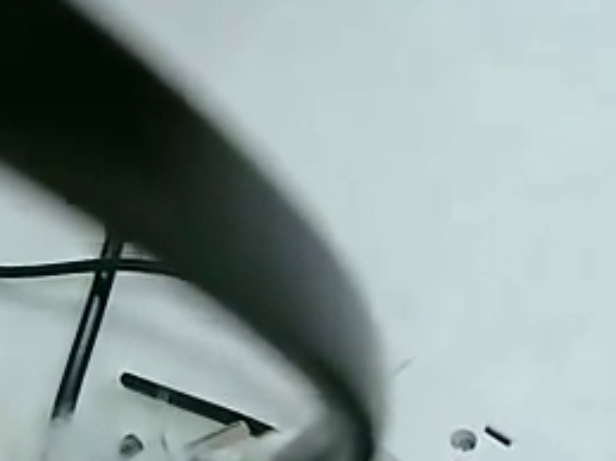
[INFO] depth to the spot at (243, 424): 0.257 meters.
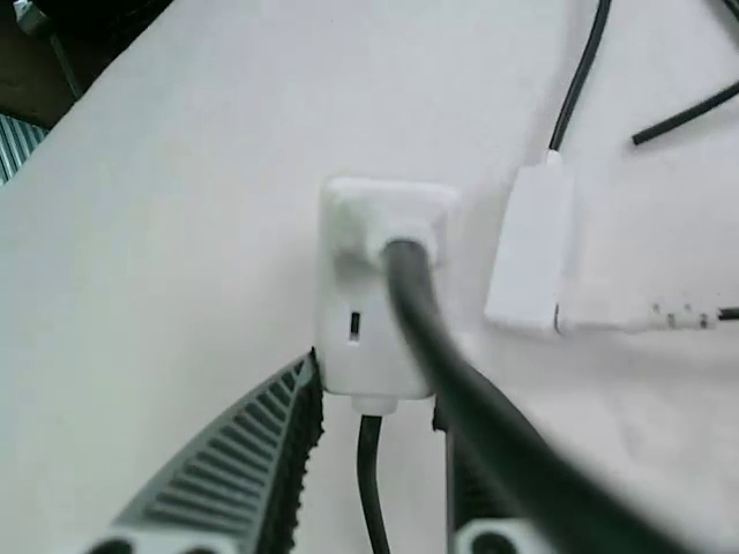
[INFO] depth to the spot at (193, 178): 0.241 meters.
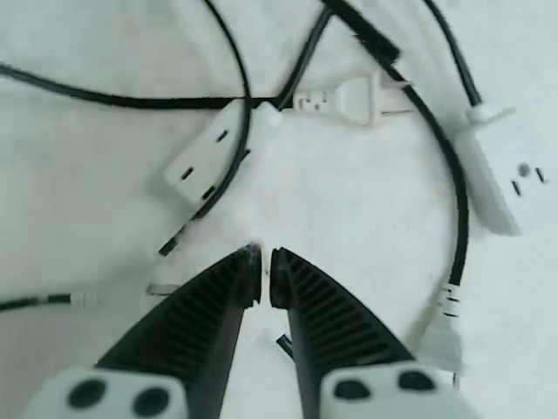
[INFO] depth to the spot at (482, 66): 0.183 meters.
